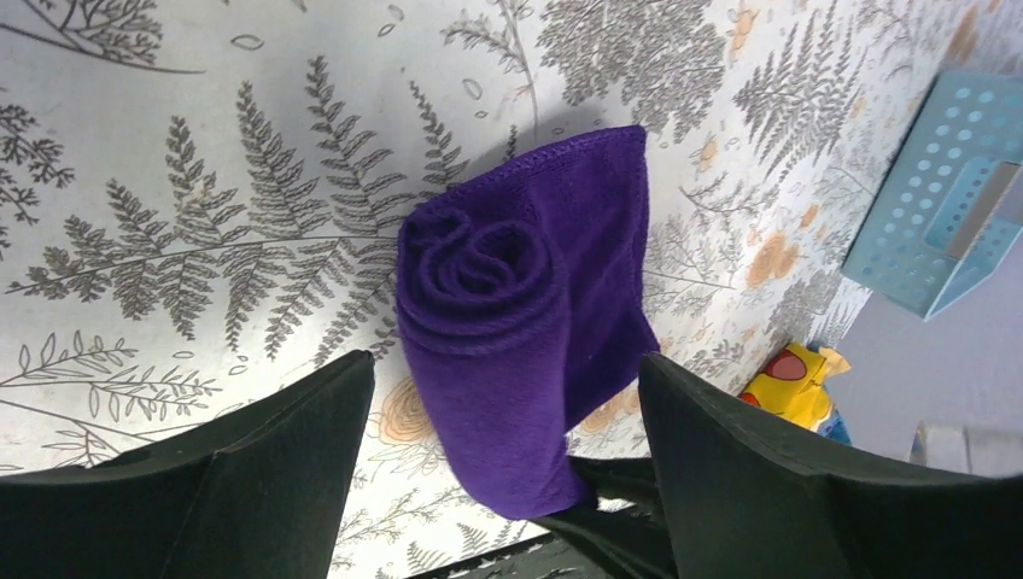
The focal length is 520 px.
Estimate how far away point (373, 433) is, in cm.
21.1
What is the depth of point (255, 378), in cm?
16.7
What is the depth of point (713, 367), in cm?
42.0
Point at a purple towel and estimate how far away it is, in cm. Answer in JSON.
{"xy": [527, 337], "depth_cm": 15.8}
